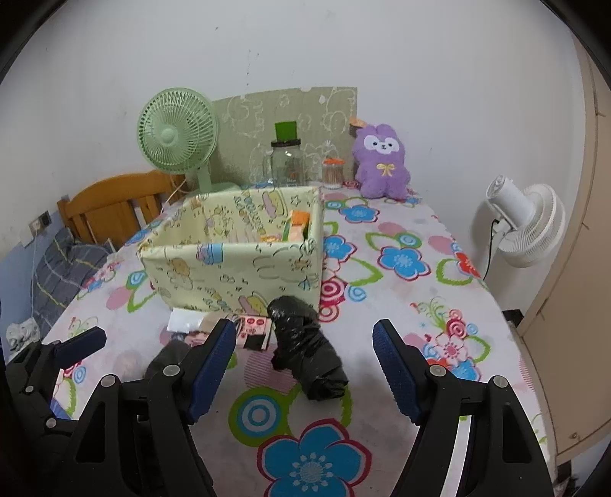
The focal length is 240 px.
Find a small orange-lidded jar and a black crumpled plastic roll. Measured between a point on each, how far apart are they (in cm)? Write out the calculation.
Small orange-lidded jar: pixel (332, 172), depth ≈ 56.9 cm
Black crumpled plastic roll: pixel (305, 348), depth ≈ 19.1 cm
Offset across the image ≈ 31.1 cm
Depth offset = 56.9 - 19.1 = 37.8 cm
Total distance = √(offset across the image² + depth offset²) = √(31.1² + 37.8²) = 48.9 cm
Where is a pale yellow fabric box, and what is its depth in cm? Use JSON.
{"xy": [229, 268], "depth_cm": 21.2}
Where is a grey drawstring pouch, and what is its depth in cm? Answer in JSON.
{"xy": [168, 355], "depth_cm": 17.9}
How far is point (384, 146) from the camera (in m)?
0.501
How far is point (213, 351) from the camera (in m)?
0.087
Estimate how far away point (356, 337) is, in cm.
22.8
